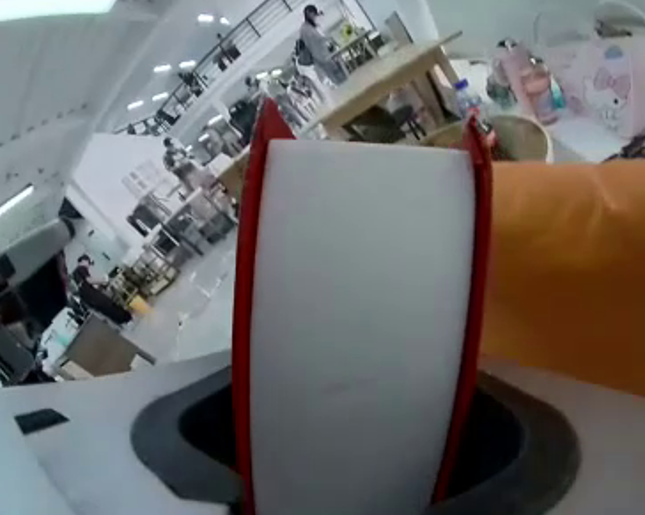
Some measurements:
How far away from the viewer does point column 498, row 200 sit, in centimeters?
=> Maybe 28.2cm.
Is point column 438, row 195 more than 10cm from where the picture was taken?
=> no
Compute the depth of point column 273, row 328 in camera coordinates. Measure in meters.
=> Somewhere near 0.066m.
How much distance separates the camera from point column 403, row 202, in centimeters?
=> Estimated at 5.9cm.
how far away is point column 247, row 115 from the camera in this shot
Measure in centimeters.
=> It's about 393.0cm away.
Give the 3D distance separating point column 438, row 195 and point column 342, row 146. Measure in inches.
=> Estimated: 1.0in.
